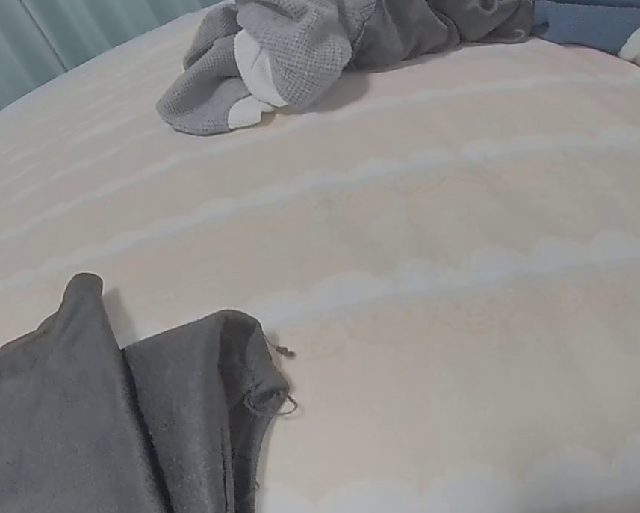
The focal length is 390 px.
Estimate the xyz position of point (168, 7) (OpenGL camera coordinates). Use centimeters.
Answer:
(-45.2, 91.8, -125.3)

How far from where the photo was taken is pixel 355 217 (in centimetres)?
18.4

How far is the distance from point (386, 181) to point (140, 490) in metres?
0.172

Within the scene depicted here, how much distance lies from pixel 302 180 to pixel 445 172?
7.1 cm

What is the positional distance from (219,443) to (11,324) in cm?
16.3

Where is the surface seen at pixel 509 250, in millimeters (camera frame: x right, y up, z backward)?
(74, 4, -157)

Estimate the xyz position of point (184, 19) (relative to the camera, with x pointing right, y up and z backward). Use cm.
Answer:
(-30.2, 64.7, -95.2)

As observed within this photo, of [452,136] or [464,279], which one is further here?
[452,136]

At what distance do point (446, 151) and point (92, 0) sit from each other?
1570 mm

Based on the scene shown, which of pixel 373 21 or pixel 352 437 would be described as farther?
pixel 373 21

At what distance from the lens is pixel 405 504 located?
0.095 metres

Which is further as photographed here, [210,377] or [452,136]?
[452,136]

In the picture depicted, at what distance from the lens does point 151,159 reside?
0.279 metres

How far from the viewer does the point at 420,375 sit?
4.85 inches

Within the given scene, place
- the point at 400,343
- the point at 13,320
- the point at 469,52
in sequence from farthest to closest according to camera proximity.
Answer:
the point at 469,52 → the point at 13,320 → the point at 400,343

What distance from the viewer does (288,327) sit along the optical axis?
14.3 cm

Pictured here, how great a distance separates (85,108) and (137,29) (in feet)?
3.376

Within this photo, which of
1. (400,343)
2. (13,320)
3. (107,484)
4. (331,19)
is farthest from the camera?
(331,19)

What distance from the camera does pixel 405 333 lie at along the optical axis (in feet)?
0.445

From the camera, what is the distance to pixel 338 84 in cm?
30.4

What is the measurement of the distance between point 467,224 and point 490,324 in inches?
1.98

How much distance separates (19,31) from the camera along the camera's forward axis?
118.9 centimetres

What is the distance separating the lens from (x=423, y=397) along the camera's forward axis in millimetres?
118
